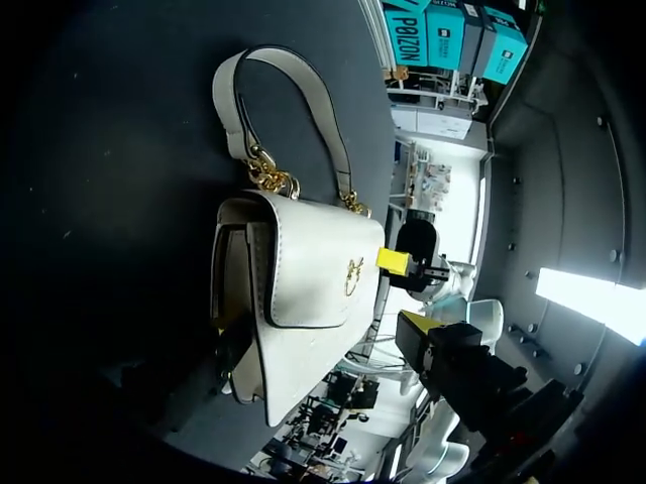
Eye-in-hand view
Estimate the camera's range to point (194, 135). Answer in a sentence. Answer: The estimated depth of point (194, 135) from the camera is 0.07 m.
Depth reading at the handle near (227, 101)? Answer in a sentence. Answer: Along the camera's viewing axis, the handle near (227, 101) is 0.07 m out.
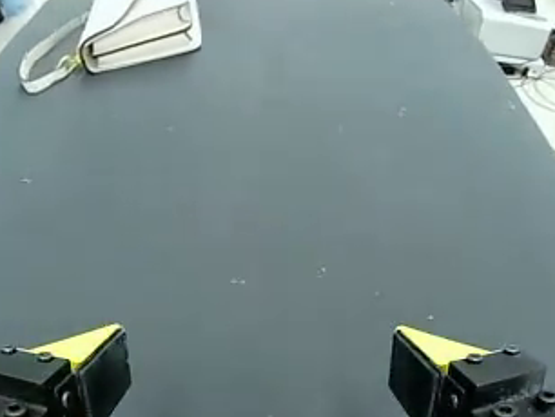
Estimate the camera's range to the handbag near (142, 15). Answer in a sentence. Answer: The estimated depth of the handbag near (142, 15) from the camera is 0.36 m.
Depth reading at point (102, 193)? Answer in a sentence. Answer: Along the camera's viewing axis, point (102, 193) is 0.28 m out.
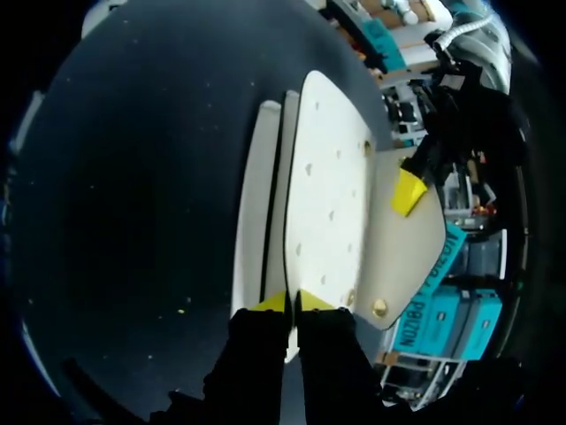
Estimate the camera's range to the bag near (329, 189). Answer in a sentence. Answer: The estimated depth of the bag near (329, 189) from the camera is 0.13 m.
Depth reading at point (270, 73)? Answer in a sentence. Answer: Along the camera's viewing axis, point (270, 73) is 0.15 m out.
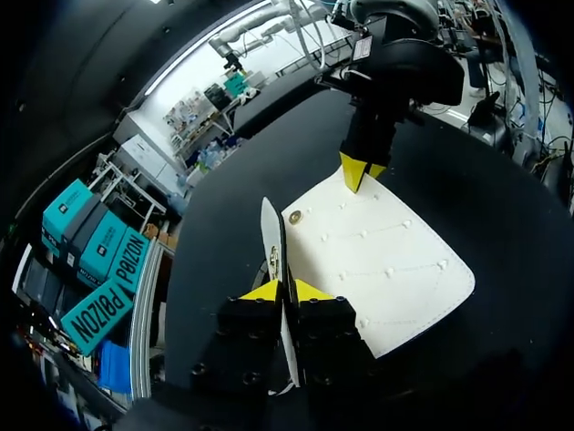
Estimate the camera's range to point (257, 77). Answer in a sentence. Answer: The estimated depth of point (257, 77) from the camera is 3.61 m.
Depth reading at point (207, 133)? Answer in a sentence. Answer: Along the camera's viewing axis, point (207, 133) is 4.20 m out.
